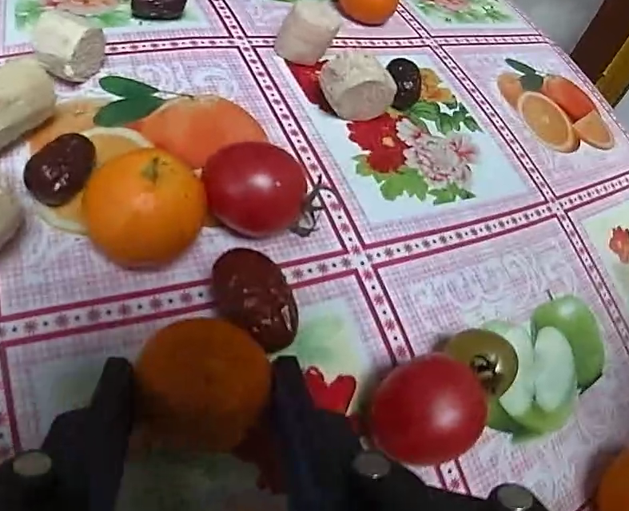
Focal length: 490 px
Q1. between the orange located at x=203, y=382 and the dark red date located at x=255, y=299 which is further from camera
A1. dark red date

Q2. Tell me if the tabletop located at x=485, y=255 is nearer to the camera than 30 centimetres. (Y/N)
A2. Y

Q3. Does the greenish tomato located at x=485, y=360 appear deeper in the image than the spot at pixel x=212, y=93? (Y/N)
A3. N

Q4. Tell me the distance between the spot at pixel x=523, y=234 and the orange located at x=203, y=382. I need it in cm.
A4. 16.3

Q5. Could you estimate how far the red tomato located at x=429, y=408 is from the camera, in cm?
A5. 12.2

